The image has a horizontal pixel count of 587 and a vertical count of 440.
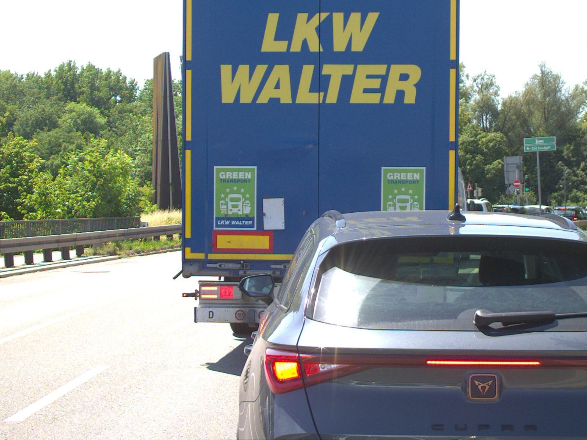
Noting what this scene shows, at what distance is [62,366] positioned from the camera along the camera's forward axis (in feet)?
38.1

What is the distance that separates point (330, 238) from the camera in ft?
17.5

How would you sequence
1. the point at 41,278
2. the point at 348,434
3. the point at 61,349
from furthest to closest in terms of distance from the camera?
1. the point at 41,278
2. the point at 61,349
3. the point at 348,434

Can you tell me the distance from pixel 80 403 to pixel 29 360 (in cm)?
285

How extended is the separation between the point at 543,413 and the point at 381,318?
632mm

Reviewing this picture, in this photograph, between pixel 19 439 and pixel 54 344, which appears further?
pixel 54 344

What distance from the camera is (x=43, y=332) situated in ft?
48.5

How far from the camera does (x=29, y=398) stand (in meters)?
9.66

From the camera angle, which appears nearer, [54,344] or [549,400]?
[549,400]

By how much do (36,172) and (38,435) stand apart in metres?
39.8

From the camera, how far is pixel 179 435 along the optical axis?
816 cm

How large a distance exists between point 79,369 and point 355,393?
24.7 feet

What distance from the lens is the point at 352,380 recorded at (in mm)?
4287

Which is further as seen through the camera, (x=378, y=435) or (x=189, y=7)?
(x=189, y=7)

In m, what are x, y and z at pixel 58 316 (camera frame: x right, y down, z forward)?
(-3.13, 1.28, 16.71)

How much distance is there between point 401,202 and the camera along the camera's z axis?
11.5m

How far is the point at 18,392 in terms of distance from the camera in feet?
32.8

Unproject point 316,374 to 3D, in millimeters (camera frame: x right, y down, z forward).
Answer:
(78, 514, 4203)

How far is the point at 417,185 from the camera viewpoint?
11.4 meters

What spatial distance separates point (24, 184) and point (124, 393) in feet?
120

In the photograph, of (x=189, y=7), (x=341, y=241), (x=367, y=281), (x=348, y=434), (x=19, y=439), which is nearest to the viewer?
(x=348, y=434)

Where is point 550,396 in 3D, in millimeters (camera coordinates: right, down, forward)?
(852, 581, 4187)

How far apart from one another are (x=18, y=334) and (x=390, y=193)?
5187mm
